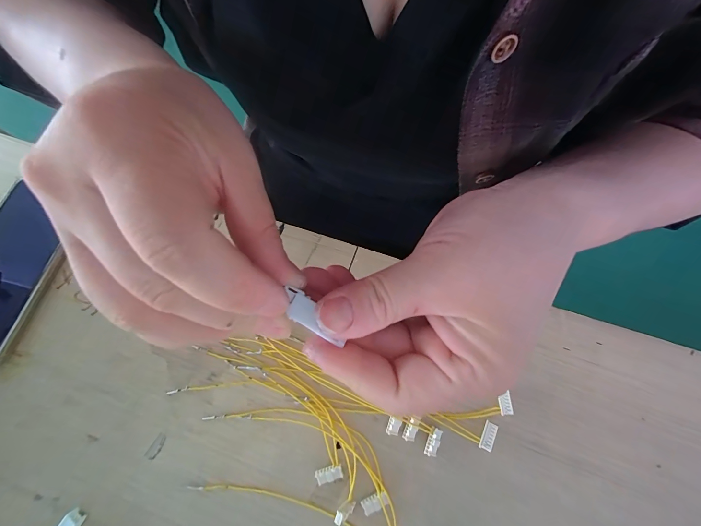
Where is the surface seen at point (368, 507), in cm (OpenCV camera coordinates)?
(1.3, 17.6, 22.0)

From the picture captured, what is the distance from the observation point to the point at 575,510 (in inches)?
8.71

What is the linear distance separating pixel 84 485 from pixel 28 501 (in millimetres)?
39

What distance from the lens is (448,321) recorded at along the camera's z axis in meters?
0.115

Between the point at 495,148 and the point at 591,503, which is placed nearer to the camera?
the point at 495,148

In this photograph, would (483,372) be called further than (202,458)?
No

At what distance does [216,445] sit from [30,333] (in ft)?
0.625

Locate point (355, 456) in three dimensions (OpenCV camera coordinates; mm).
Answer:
(4, 145, 229)

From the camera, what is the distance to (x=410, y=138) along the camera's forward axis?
18.4 centimetres

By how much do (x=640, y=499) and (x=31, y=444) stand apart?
18.25 inches

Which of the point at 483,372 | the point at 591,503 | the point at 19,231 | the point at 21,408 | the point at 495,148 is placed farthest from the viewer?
the point at 19,231

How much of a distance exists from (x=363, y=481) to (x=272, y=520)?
7.2 cm

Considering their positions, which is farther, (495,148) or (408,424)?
(408,424)

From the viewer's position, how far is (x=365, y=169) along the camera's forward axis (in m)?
0.239

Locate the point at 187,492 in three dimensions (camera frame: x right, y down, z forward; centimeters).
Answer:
(-12.2, 17.2, 22.9)

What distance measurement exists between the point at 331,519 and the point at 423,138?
10.46 inches

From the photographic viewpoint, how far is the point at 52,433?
0.243 m

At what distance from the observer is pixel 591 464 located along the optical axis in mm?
232

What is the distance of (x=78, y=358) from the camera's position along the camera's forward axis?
257 mm

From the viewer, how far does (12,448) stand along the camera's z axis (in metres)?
0.238

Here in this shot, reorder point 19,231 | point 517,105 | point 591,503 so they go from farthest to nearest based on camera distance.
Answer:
point 19,231
point 591,503
point 517,105

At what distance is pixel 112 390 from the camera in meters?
0.250

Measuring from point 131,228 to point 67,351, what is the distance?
27.3 cm
